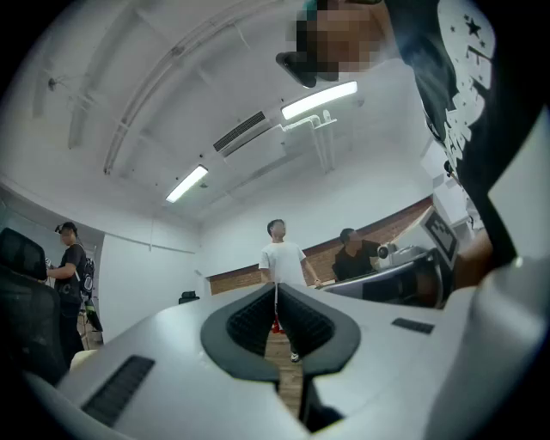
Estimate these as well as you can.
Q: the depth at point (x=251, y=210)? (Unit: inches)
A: 126.9 in
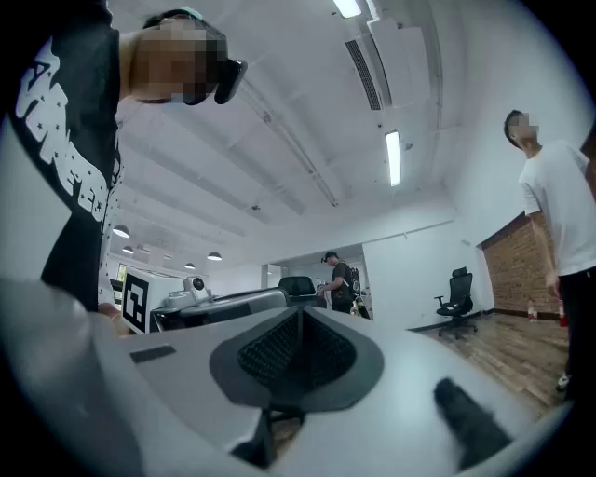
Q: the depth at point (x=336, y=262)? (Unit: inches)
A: 93.3 in
